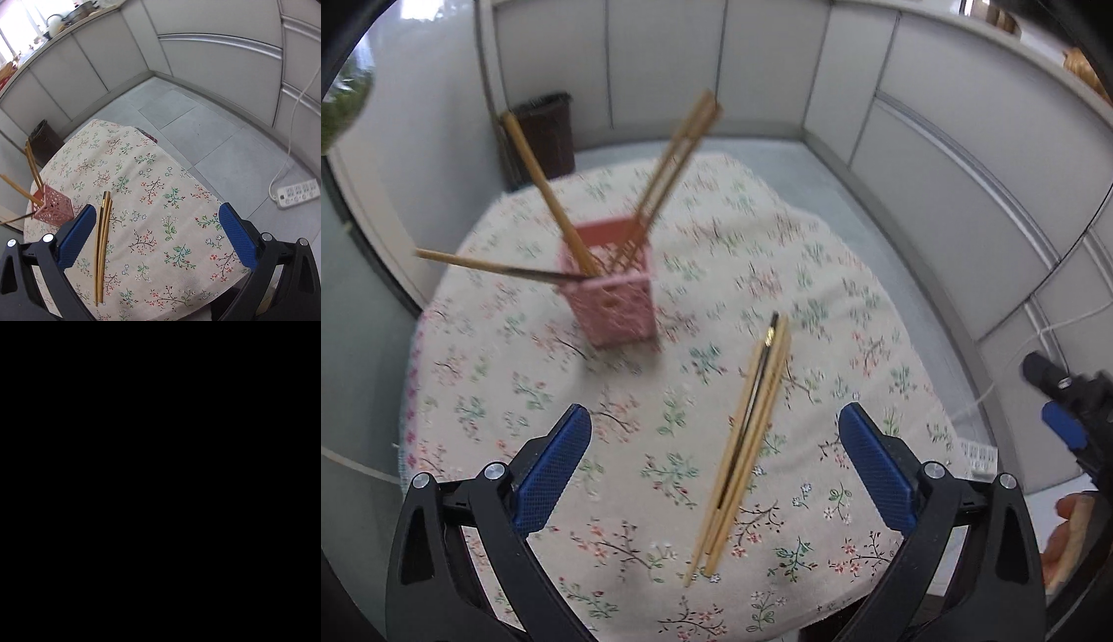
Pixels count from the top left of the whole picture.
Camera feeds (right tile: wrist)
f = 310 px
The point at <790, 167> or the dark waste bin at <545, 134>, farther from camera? Comparing how far the point at <790, 167> and the dark waste bin at <545, 134> are from the camera, the farther is the point at <790, 167>.
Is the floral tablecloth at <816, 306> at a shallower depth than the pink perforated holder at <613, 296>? No.
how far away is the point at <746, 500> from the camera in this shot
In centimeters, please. The camera sees the point at <746, 500> at a depth of 22.2 cm.
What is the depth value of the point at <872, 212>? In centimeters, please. The point at <872, 212> is at a depth of 88.6 cm.
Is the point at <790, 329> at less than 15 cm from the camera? No.
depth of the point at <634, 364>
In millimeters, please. Along the camera's viewing axis, the point at <634, 364> is 280 mm out.
